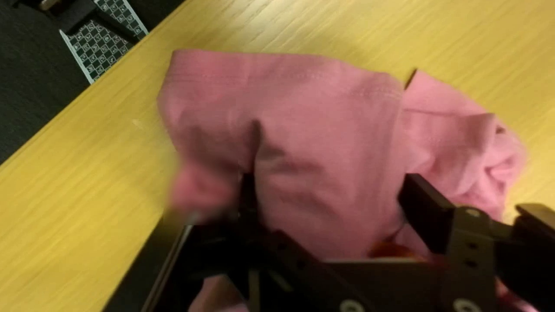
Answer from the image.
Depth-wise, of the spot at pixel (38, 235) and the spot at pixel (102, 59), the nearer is the spot at pixel (38, 235).
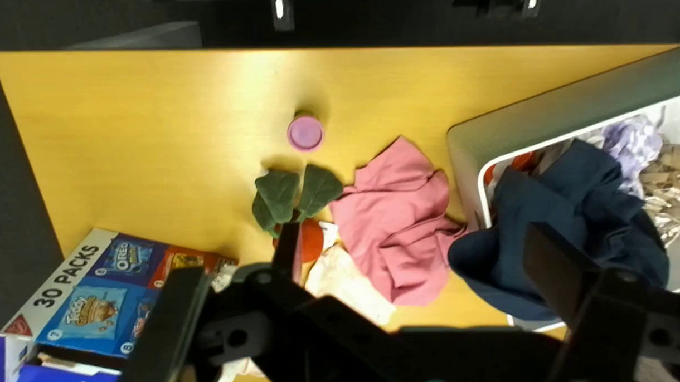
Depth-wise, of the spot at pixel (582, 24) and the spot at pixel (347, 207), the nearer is the spot at pixel (347, 207).
